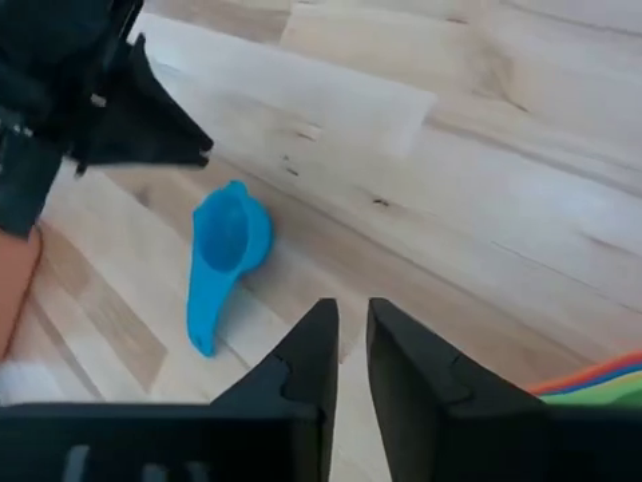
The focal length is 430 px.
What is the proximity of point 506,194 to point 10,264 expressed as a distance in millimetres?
526

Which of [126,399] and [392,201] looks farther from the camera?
[126,399]

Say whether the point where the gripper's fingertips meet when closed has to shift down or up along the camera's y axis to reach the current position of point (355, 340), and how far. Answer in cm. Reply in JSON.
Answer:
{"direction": "down", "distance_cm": 4.3}

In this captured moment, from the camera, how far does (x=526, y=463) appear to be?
41 millimetres

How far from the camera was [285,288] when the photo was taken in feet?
1.008

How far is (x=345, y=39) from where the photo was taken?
12.25 inches

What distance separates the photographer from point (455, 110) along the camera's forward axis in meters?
0.258

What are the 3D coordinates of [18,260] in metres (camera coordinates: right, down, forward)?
(-0.353, 0.023, 0.493)

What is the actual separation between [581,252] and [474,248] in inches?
2.00

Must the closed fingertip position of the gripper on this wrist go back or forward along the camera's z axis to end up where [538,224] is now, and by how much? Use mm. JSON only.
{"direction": "forward", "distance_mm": 115}

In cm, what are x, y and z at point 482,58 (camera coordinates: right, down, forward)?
(9.4, -10.6, 25.4)

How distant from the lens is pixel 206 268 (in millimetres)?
315

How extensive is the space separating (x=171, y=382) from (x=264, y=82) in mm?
259

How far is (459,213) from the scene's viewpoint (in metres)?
0.248

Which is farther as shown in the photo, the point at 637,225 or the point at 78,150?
the point at 78,150

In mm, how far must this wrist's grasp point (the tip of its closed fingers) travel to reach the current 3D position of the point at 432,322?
150

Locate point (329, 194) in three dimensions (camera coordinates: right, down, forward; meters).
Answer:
(0.006, -0.032, 0.299)

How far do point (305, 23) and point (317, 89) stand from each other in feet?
0.197

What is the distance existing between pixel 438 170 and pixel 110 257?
34.0 cm

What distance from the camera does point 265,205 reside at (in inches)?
12.97

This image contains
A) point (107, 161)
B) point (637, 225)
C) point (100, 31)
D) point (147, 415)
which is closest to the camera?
point (147, 415)

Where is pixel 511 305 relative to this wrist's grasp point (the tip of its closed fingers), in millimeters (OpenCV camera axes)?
(90, 14, 116)

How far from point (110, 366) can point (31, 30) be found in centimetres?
30.5

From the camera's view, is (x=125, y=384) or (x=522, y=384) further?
(x=125, y=384)

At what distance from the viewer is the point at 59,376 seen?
0.453 meters

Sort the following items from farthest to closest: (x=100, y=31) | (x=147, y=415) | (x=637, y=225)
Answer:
1. (x=100, y=31)
2. (x=637, y=225)
3. (x=147, y=415)

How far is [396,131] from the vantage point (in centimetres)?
27.8
